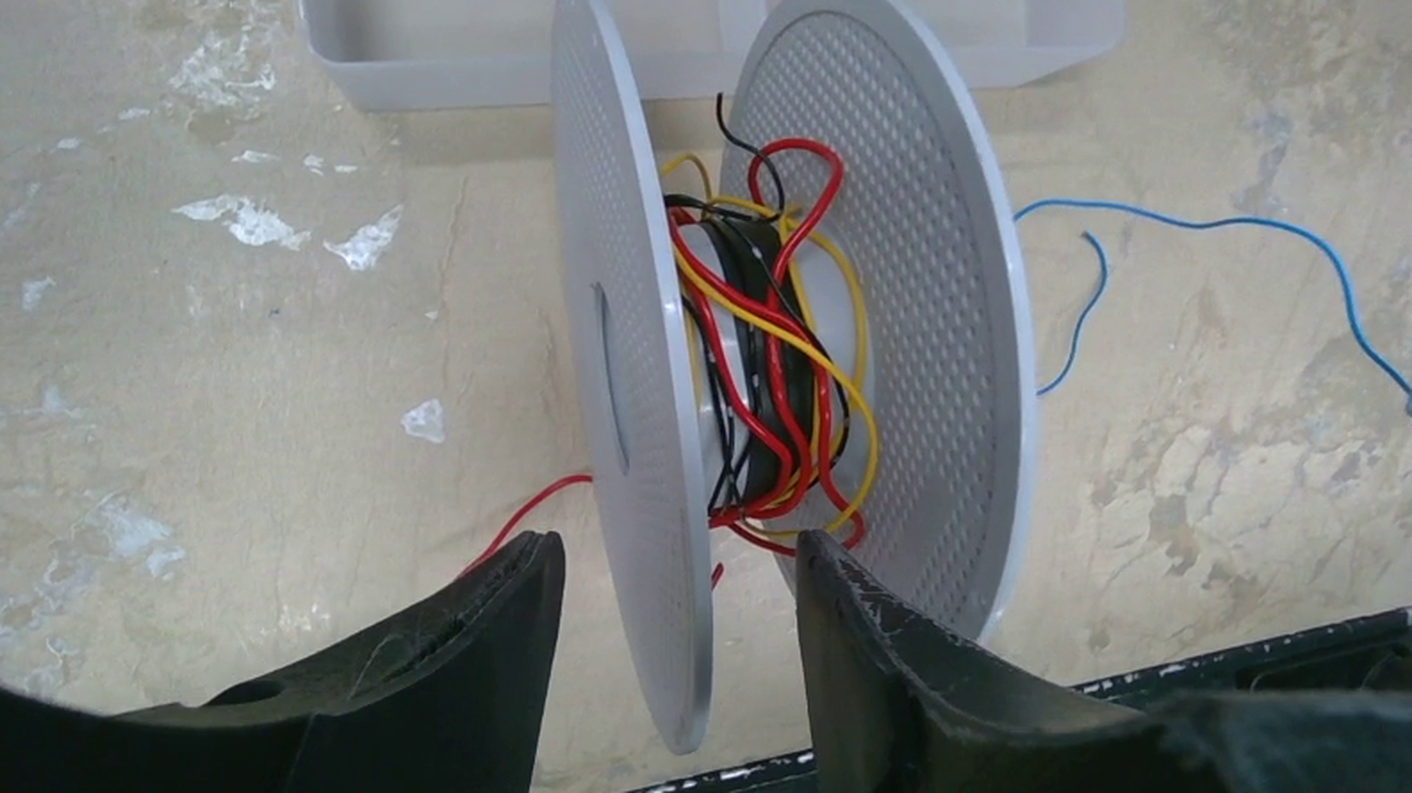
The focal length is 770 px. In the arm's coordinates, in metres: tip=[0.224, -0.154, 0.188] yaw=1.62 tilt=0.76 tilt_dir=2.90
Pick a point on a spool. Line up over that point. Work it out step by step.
Spool: pixel (876, 250)
Where the gripper would land: (677, 546)
Error right in the picture ≈ 0.052 m
Error up in the picture ≈ 0.061 m
Picture right, in the arm's axes = (cos(yaw), sin(yaw)) = (cos(1.62), sin(1.62)) = (-0.049, 0.999)
Picture up, in the arm's axes = (-sin(yaw), cos(yaw)) = (-0.999, -0.049)
Move = error right × picture right + error up × picture up = 0.052 × (-0.049, 0.999) + 0.061 × (-0.999, -0.049) = (-0.063, 0.049) m
Goal = tip + move = (0.224, -0.154) + (-0.063, 0.049) = (0.161, -0.105) m
Distance to move = √((-0.063)² + 0.049²) = 0.080 m
Lined up before moving (within 0.02 m)? 0.080 ≥ 0.02, so no
